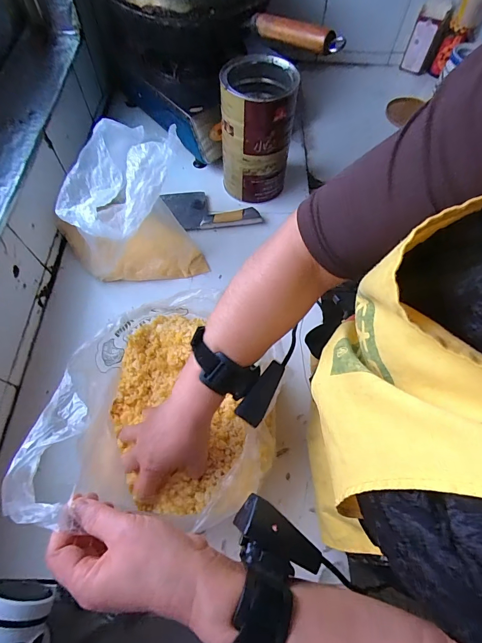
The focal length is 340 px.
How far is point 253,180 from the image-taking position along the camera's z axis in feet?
2.121

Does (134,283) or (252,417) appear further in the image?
(134,283)

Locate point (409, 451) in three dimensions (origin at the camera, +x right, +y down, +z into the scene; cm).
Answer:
(9.3, 7.2, 18.8)

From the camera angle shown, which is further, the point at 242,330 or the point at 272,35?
the point at 272,35

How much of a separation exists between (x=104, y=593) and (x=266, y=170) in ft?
2.039

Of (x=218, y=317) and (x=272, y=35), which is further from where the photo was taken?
(x=272, y=35)

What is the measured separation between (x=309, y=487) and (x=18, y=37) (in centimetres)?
88.3

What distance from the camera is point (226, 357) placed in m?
0.329

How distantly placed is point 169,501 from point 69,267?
43.1cm

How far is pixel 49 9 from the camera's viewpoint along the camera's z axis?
0.648 m

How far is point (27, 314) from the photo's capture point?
0.528 metres

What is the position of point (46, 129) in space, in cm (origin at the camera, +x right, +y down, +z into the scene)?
(-33.1, -32.6, 58.3)

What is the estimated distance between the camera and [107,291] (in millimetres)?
587

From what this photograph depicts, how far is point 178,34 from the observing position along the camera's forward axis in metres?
0.596

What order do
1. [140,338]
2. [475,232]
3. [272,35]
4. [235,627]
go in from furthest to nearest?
[272,35] → [140,338] → [235,627] → [475,232]

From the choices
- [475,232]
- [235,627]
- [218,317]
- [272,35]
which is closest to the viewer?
[475,232]

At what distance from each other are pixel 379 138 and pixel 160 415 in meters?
0.891

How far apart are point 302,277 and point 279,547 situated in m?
0.220

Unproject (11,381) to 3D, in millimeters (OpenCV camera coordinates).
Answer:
(-341, 90, 508)

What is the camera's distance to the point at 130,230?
0.418 m

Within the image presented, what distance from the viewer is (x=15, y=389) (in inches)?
20.09

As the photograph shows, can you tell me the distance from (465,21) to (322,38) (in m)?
0.546

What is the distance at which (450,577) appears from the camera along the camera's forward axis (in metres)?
0.170
